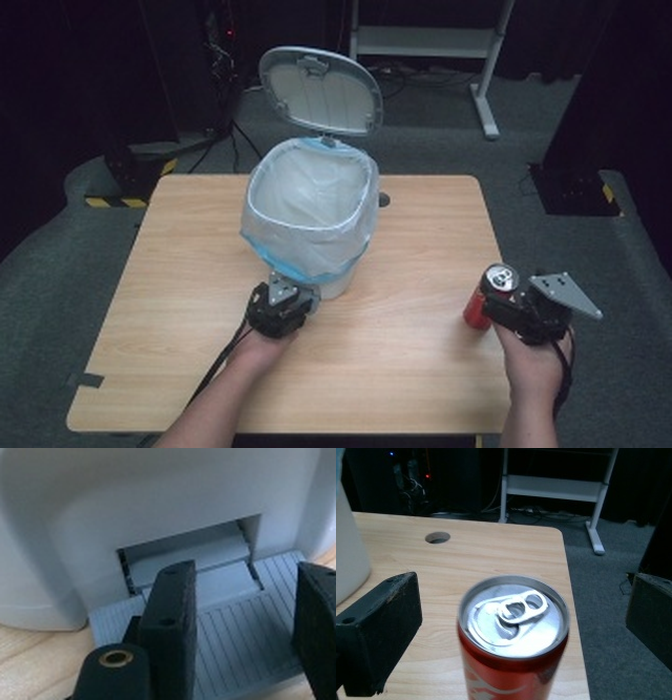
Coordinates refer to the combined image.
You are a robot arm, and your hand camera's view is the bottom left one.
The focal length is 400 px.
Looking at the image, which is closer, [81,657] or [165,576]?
[165,576]

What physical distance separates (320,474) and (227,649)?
0.049m

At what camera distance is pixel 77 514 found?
0.281ft

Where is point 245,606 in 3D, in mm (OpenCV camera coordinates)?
(20, 8, 101)

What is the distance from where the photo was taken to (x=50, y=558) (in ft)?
0.305

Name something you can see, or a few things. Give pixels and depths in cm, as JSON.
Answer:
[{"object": "grey ribbed pedal", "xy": [236, 638], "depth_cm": 9.6}, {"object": "bin", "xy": [96, 458], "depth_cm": 7.1}]

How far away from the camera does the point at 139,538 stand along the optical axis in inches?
3.96

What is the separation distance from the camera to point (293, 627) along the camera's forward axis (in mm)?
94

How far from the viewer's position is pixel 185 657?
7.3cm

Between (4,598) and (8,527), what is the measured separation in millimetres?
31

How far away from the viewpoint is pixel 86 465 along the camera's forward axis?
7.2 centimetres

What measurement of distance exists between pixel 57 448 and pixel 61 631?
0.242ft

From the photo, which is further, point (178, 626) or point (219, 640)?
point (219, 640)

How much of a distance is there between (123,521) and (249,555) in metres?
0.038

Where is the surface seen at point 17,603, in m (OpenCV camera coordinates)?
(-0.038, 0.008, 0.105)

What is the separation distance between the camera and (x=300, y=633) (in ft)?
0.291

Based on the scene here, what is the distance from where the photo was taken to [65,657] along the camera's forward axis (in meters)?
0.122

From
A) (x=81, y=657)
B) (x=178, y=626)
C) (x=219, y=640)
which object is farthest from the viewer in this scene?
(x=81, y=657)
